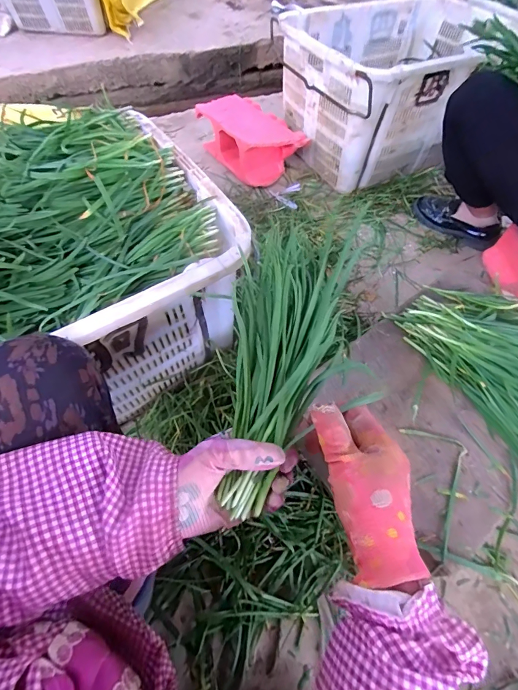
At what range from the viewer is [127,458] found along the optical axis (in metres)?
0.332

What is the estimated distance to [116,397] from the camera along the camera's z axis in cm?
60.0

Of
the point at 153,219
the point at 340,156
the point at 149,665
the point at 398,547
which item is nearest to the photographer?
the point at 398,547

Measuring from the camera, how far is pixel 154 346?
547mm

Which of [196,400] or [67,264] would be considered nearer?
[67,264]

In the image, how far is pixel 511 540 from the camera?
0.628 metres

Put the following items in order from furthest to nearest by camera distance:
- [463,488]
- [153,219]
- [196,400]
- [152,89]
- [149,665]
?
[152,89]
[196,400]
[153,219]
[463,488]
[149,665]

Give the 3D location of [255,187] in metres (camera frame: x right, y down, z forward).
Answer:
(-0.012, -0.497, 1.081)

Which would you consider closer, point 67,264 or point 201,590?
point 67,264

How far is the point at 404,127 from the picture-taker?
95.8cm

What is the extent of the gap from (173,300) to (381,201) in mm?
861

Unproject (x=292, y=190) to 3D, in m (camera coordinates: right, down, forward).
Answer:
(0.106, -0.491, 1.084)

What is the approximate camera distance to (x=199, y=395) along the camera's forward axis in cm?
64.8

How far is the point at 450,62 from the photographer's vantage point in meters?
0.836

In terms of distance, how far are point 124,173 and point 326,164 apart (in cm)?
74.5

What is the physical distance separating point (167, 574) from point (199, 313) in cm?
42.7

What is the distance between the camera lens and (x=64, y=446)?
1.043 feet

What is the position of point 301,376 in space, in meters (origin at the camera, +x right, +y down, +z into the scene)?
(0.040, 0.027, 0.329)

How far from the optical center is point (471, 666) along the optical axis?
0.239 metres

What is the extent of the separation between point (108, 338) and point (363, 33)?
1316 millimetres

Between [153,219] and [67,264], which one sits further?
[153,219]

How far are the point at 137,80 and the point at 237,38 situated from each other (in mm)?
572

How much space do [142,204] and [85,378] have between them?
1.055 feet
